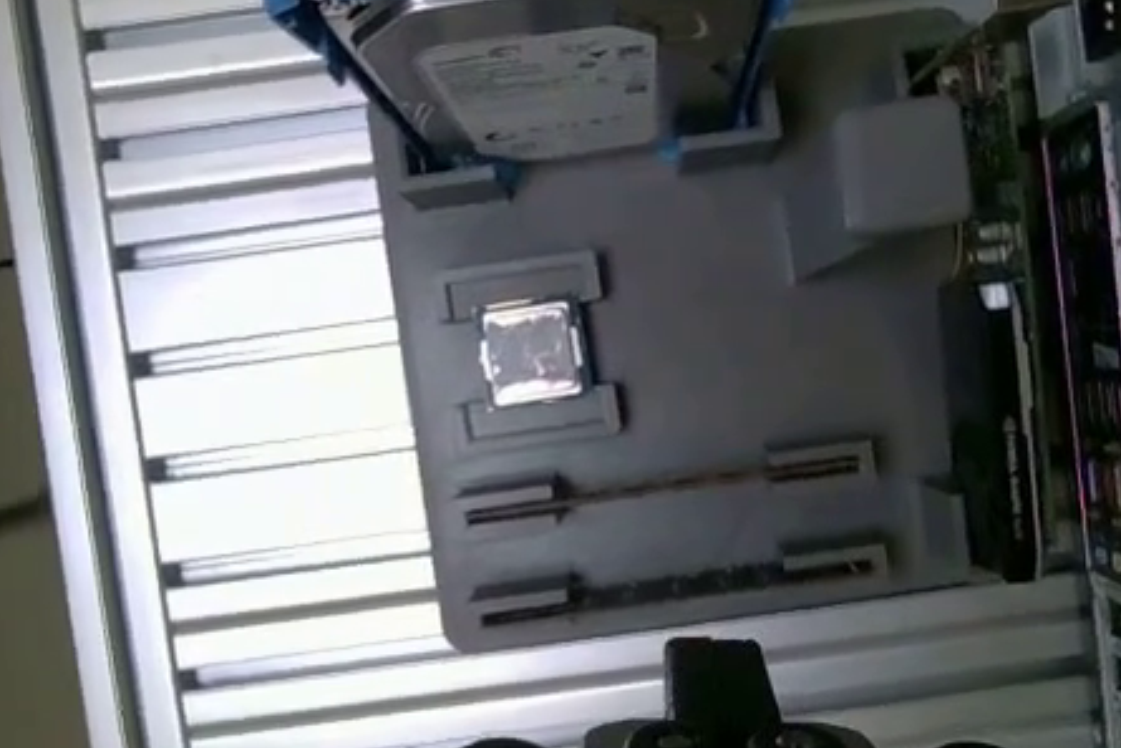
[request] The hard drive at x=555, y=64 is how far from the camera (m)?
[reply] 0.255 metres.
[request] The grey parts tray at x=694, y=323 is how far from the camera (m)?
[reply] 0.357 metres.
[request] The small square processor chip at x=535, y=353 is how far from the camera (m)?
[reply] 0.346 metres.
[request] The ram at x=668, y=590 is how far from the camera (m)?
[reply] 0.360 metres.
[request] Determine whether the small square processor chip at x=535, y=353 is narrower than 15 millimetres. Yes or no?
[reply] No.
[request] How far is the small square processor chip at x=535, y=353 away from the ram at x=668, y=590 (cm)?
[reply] 9.8 centimetres.
